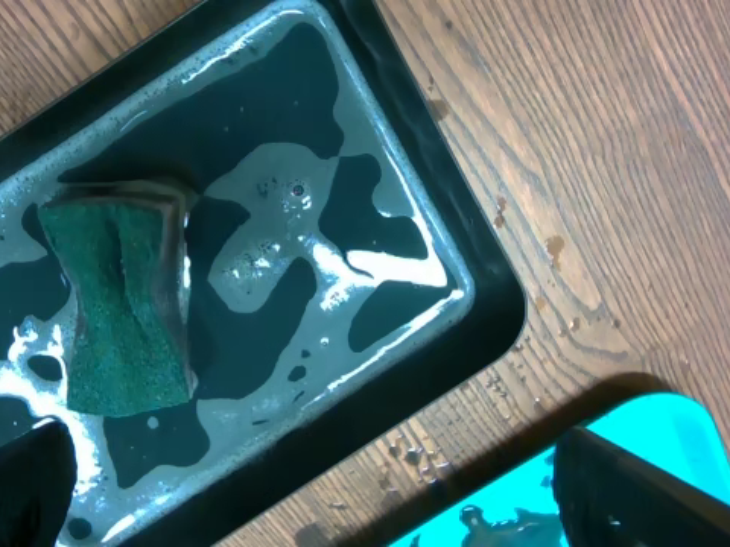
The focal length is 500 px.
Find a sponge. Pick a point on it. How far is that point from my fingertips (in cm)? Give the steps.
Where the fingertips would meet: at (310, 449), depth ≈ 9.5 cm
Sponge: at (116, 237), depth ≈ 19.0 cm
Forward = object depth − fingertip depth = 19.0 − 9.5 = 9.5 cm
Right of the fingertips ≈ -7.6 cm
Down from the fingertips ≈ -4.8 cm
Total distance = √(forward² + right² + down²) = √(9.5² + (-7.6)² + (-4.8)²) = 13.1 cm
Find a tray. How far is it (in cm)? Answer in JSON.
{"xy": [355, 309], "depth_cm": 24.6}
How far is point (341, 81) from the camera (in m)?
0.217
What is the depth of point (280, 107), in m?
0.217
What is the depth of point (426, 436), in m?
0.276
